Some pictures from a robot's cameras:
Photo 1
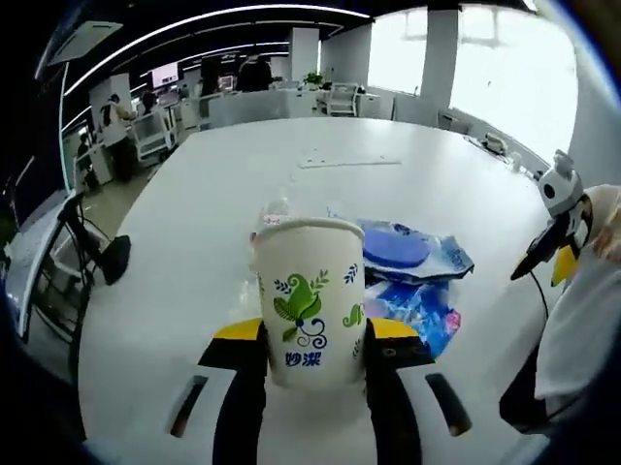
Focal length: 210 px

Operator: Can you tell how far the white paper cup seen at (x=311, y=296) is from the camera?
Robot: In camera coordinates, the white paper cup seen at (x=311, y=296) has a depth of 3.2 inches.
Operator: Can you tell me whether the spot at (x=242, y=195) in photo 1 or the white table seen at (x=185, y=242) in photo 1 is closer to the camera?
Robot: Comparing the spot at (x=242, y=195) in photo 1 and the white table seen at (x=185, y=242) in photo 1, the smaller distance from the camera belongs to the white table seen at (x=185, y=242) in photo 1.
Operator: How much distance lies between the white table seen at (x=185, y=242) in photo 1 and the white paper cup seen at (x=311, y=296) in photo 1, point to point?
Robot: Measured point to point, the white table seen at (x=185, y=242) in photo 1 and the white paper cup seen at (x=311, y=296) in photo 1 are 11.4 inches apart.
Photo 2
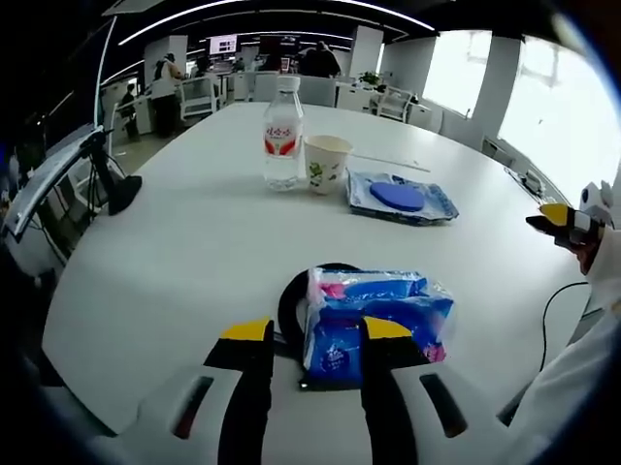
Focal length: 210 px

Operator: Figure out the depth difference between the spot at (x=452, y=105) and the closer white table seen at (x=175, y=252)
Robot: The range offset of the spot at (x=452, y=105) beyond the white table seen at (x=175, y=252) is 88.9 inches.
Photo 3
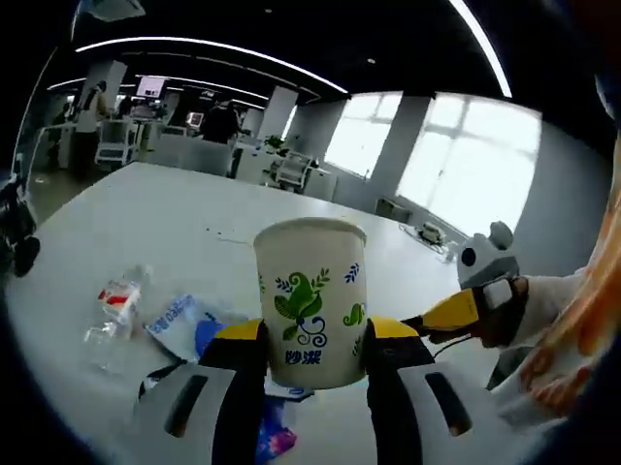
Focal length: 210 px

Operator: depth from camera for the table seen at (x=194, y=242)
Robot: From where the picture was taken, the table seen at (x=194, y=242) is about 15.1 inches away.
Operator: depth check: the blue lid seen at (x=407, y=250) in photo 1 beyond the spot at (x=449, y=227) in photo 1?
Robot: No
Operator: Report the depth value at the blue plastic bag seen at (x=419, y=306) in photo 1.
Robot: From the lens, the blue plastic bag seen at (x=419, y=306) in photo 1 is about 7.1 inches away.
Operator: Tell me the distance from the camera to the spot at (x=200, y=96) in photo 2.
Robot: Measured from the camera, the spot at (x=200, y=96) in photo 2 is 71.5 inches away.
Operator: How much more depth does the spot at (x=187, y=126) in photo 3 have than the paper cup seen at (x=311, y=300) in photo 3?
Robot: The range offset of the spot at (x=187, y=126) in photo 3 beyond the paper cup seen at (x=311, y=300) in photo 3 is 71.2 inches.
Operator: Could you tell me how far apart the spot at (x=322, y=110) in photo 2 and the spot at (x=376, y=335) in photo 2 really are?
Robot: Going straight from the spot at (x=322, y=110) in photo 2 to the spot at (x=376, y=335) in photo 2 covers 36.7 inches.
